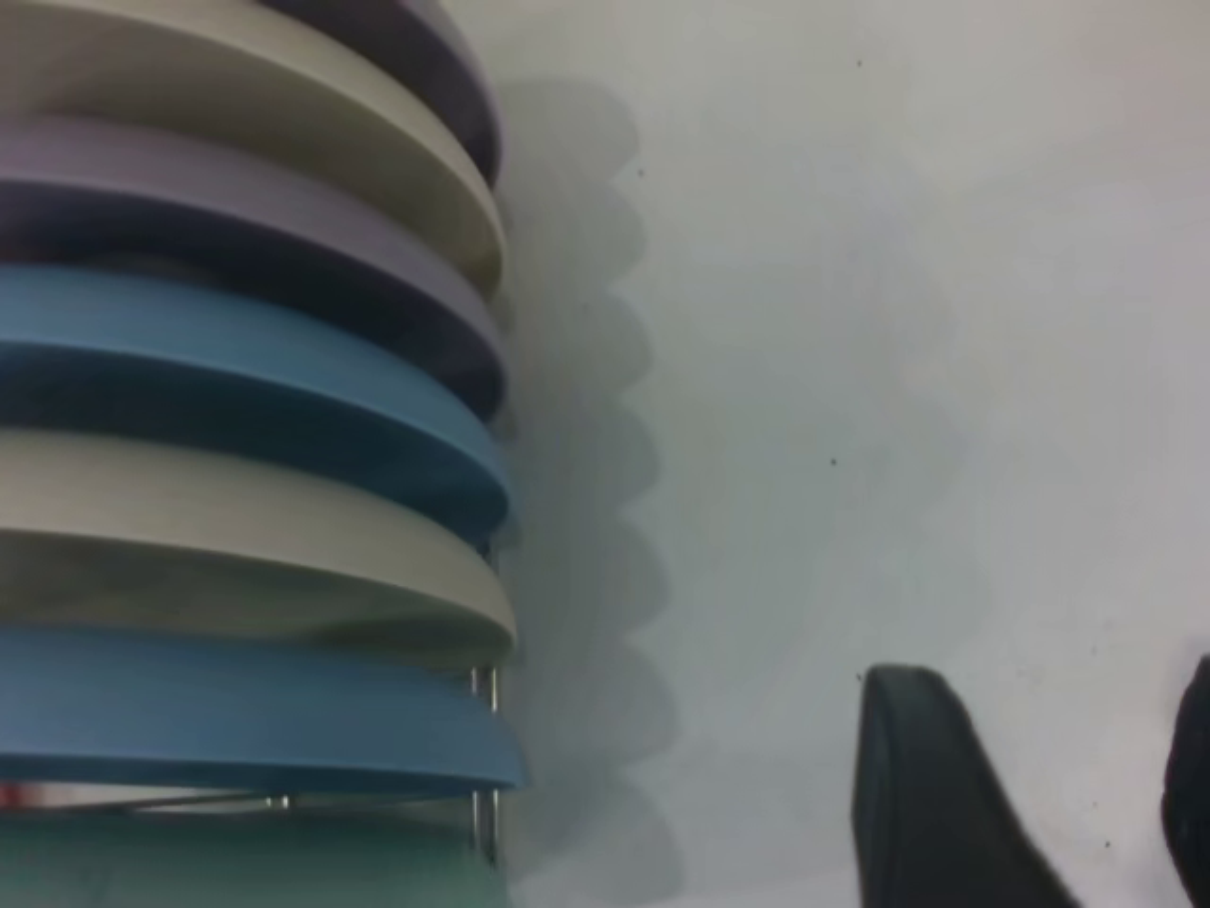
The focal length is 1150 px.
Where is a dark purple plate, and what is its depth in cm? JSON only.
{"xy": [99, 193], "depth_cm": 23.5}
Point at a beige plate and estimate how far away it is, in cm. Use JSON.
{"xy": [220, 70], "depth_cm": 25.5}
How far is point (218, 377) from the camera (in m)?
0.236
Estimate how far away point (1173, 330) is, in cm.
28.8
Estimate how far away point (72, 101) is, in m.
0.253
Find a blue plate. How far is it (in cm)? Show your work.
Pixel: (110, 708)
Endpoints: (258, 789), (264, 645)
Span in the image = sqrt((264 - 258)^2 + (789 - 645)^2) = 144 px
True span ≈ 2.7 cm
Distance from the camera = focal length * true span / span in the image = 1150 * 2.7 / 144 = 21.6 cm
